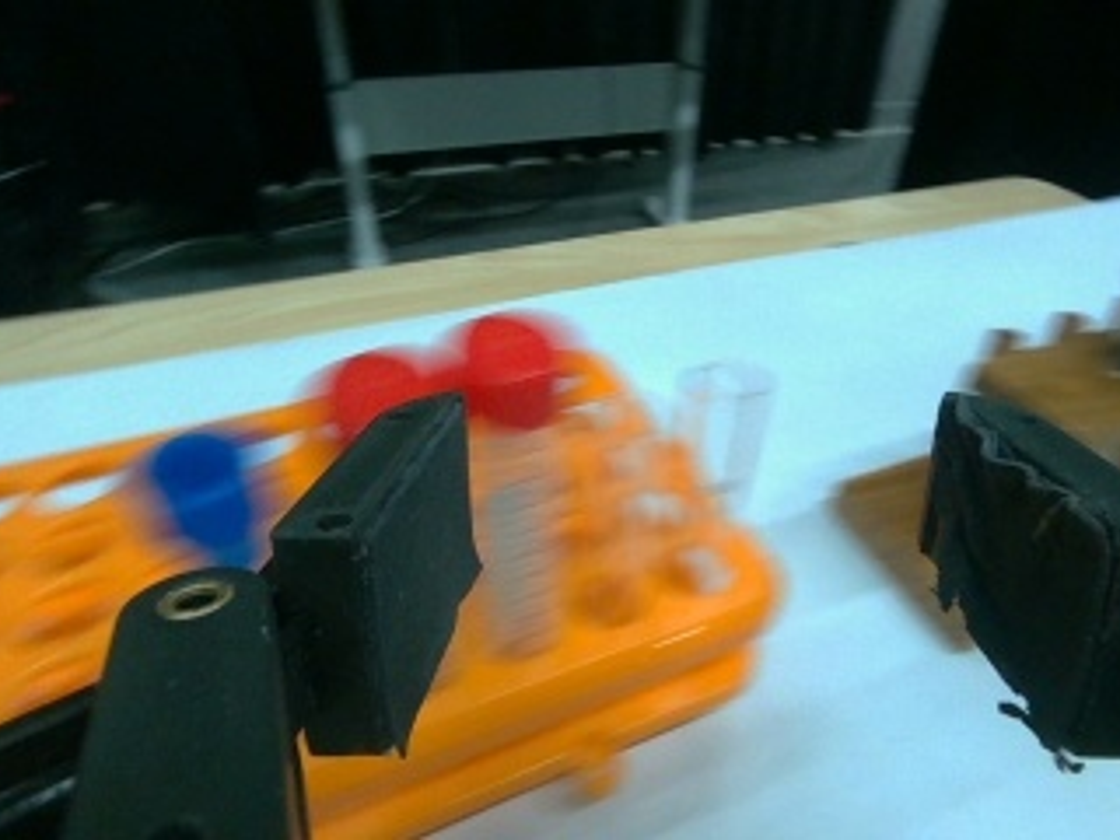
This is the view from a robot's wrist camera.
If this photo were cut into a left photo and a right photo, which one, right or left, would the orange rack at (26, 544) mostly fit into? left
Is the strip of image to the left of the orange rack at (26, 544) narrower than the strip to its right? yes
Suppose the picture is mirrored top-to-bottom. Is the blue cap at (194, 467) then to the right or left of the red cap at (509, 341)? left
If the red cap at (509, 341) and the blue cap at (194, 467) traded places in a tray, with the red cap at (509, 341) moving to where the blue cap at (194, 467) is, which way in the image would the red cap at (509, 341) move, left or right? left
